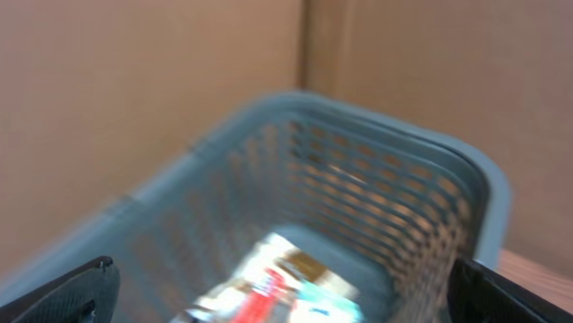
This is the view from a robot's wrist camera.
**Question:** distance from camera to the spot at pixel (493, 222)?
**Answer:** That's 266 millimetres.

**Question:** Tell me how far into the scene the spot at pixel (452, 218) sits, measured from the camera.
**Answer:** Estimated at 350 millimetres.

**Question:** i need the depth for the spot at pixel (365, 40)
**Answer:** 539 millimetres from the camera.

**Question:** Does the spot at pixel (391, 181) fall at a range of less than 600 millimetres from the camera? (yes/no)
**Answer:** yes

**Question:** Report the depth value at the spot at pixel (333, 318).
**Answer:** Around 321 millimetres.

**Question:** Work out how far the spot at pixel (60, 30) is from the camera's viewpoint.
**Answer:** 270 millimetres.

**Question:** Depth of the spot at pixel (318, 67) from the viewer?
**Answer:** About 633 millimetres from the camera.

